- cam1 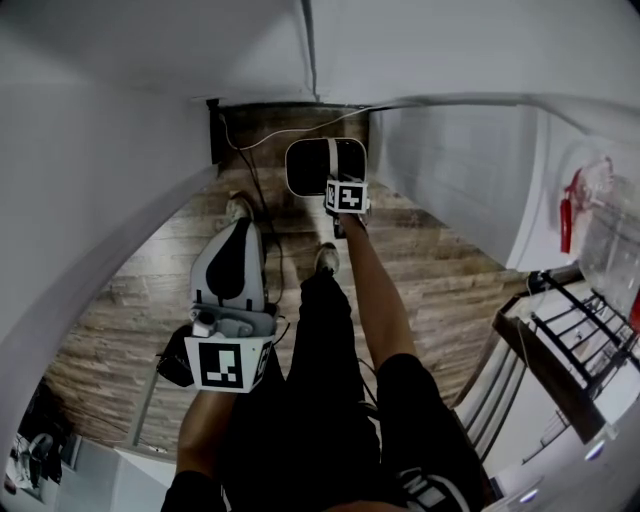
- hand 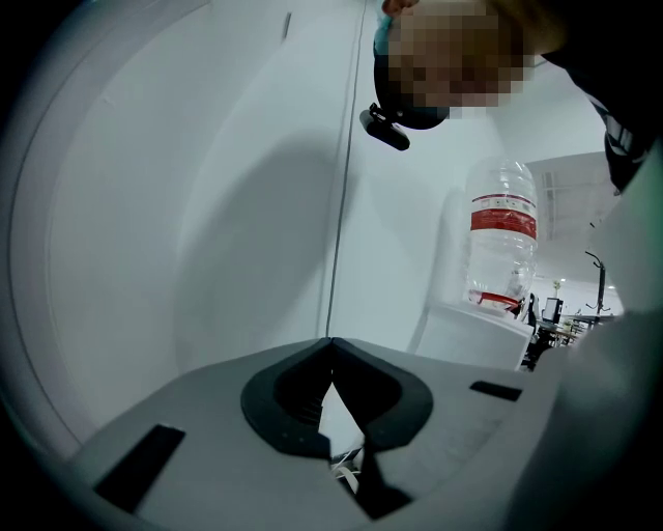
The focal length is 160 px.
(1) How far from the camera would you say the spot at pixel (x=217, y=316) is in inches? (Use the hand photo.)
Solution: about 9.3 in
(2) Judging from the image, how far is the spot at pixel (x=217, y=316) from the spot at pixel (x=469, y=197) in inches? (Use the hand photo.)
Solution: about 28.8 in
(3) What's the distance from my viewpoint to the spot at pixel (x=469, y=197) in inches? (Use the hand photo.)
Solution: about 14.9 in
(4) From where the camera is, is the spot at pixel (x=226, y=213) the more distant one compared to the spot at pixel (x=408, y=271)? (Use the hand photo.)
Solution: no
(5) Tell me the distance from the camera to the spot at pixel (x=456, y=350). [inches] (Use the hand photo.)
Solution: about 12.2 in
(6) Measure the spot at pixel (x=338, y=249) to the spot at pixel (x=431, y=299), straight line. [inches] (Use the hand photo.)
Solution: about 13.5 in
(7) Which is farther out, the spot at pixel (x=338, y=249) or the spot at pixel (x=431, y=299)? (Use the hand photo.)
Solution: the spot at pixel (x=431, y=299)
